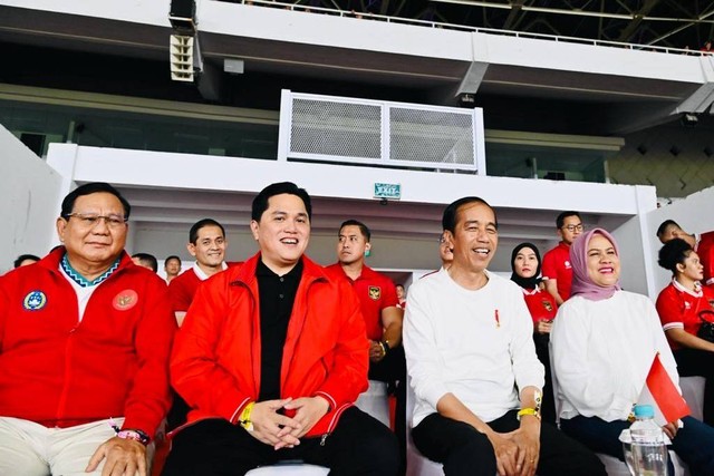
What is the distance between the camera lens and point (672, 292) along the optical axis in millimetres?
2350

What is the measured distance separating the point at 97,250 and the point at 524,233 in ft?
21.9

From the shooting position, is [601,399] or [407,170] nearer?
[601,399]

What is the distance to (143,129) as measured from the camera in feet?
18.9

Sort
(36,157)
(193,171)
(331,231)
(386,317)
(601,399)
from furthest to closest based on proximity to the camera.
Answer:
(331,231) → (193,171) → (36,157) → (386,317) → (601,399)

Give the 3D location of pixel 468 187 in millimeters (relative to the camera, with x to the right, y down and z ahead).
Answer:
(1511, -683, 5934)

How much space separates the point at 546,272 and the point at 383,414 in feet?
6.94

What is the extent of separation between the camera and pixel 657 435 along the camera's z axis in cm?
122

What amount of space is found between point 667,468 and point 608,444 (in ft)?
0.53

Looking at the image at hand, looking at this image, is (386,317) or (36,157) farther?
(36,157)

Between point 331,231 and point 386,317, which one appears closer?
point 386,317

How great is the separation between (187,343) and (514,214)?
5888mm

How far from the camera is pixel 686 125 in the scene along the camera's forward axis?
8.11 metres

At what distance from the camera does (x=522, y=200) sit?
6070mm

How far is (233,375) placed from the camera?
1310mm

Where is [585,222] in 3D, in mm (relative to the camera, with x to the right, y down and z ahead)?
(3604, -247, 6887)

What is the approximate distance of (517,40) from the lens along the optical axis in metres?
7.33

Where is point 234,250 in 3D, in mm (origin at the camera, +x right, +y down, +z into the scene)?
(-1883, 189, 6719)

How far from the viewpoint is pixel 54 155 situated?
5051mm

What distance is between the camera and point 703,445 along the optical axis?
1.37 meters

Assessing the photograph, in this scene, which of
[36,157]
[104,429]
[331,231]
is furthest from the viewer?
[331,231]

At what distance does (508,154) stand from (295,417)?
6.06 m

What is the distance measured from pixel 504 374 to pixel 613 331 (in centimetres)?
47
